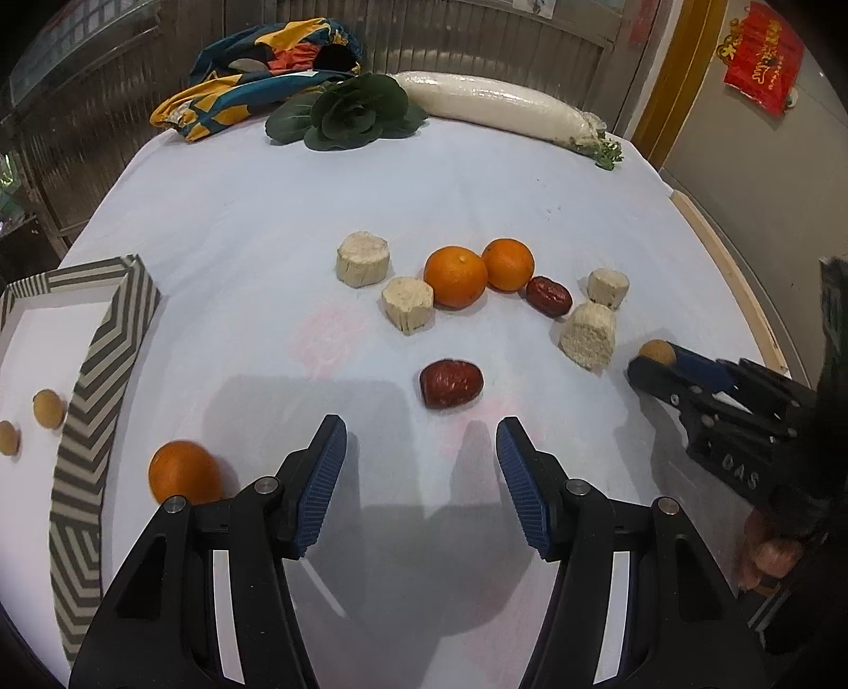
Q: Toward the orange at pixel x=510, y=264, does the wrinkled red date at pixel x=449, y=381 need to move up or down in the image?
A: up
Q: Looking at this image, is the wrinkled red date too wide for a gripper whose fingers open to 1cm? Yes or no?
A: yes
